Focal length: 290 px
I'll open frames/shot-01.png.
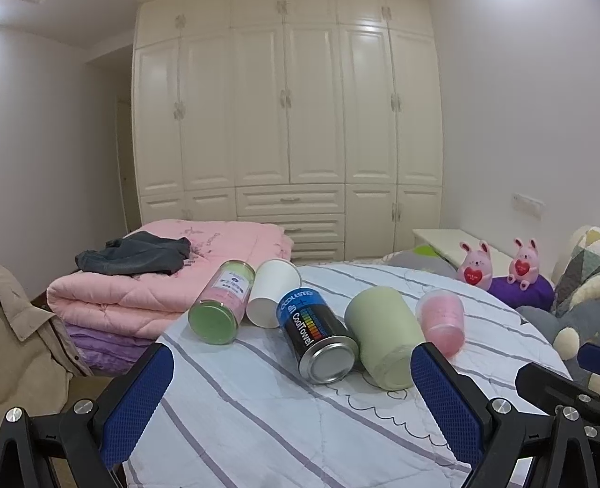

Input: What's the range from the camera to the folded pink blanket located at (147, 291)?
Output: ~0.842 metres
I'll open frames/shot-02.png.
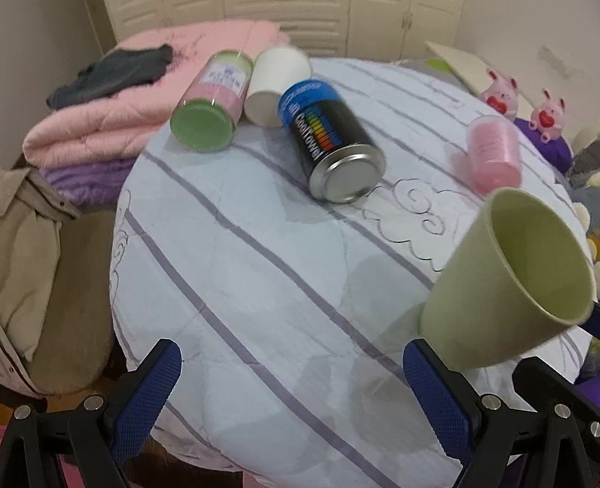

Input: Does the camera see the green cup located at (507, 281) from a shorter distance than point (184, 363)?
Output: yes
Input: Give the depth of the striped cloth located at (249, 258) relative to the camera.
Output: ~0.206 metres
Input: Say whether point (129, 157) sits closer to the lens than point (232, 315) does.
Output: no
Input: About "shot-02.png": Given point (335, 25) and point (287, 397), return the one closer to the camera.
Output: point (287, 397)
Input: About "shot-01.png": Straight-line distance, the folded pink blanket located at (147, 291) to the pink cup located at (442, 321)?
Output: ~0.863 metres
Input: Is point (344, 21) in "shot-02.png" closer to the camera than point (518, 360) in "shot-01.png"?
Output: no
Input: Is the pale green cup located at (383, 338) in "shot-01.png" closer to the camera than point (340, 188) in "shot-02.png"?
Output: no
